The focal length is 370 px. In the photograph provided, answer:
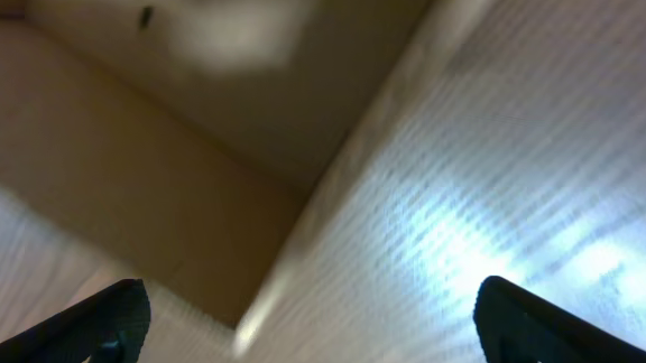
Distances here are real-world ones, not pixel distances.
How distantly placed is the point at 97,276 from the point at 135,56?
0.497 ft

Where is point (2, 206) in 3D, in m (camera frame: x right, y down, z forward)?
(-0.213, 0.017, 0.232)

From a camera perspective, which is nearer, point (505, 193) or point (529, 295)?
point (529, 295)

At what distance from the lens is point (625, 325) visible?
179mm

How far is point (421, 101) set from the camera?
16.0 centimetres

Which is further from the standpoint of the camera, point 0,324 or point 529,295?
point 0,324

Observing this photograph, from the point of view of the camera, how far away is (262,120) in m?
0.18

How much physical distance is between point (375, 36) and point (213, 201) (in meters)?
0.10

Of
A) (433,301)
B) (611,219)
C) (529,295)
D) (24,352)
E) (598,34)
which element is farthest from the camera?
(433,301)

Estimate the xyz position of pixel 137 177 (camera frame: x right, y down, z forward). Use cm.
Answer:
(-7.8, -0.2, 14.9)

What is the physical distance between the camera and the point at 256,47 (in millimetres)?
164

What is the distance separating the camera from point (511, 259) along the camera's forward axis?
178mm

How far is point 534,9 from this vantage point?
14.0 cm

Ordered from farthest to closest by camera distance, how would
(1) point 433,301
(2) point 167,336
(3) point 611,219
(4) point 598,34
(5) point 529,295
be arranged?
1. (2) point 167,336
2. (1) point 433,301
3. (3) point 611,219
4. (4) point 598,34
5. (5) point 529,295

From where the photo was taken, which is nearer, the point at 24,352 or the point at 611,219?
the point at 24,352

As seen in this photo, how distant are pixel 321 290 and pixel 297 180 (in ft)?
0.22

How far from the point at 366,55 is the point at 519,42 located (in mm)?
60

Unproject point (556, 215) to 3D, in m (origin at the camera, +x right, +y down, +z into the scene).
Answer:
(0.104, 0.015, 0.166)

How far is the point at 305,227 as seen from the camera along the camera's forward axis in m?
0.19

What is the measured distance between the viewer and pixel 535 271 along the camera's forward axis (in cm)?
17.8

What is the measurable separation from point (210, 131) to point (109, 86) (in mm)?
55

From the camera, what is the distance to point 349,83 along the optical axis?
6.39 inches

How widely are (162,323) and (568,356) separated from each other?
0.795 feet
